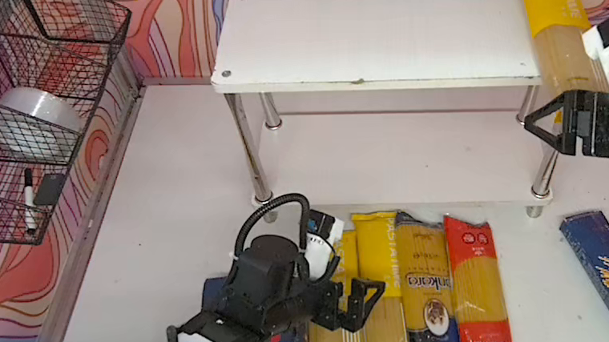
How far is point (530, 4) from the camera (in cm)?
82.5
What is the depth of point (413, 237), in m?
0.963
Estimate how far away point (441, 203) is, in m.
0.970
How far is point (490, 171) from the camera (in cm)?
99.3
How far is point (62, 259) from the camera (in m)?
1.013
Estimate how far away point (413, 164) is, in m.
1.022
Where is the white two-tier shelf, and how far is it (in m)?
(456, 38), 0.802 m
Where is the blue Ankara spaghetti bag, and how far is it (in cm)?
(432, 284), 91.3 cm
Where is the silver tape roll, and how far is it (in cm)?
(38, 108), 74.8 cm
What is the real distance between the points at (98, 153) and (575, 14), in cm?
90.8
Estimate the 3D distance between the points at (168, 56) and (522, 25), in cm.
76.5
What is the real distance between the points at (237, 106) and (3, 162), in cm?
31.0
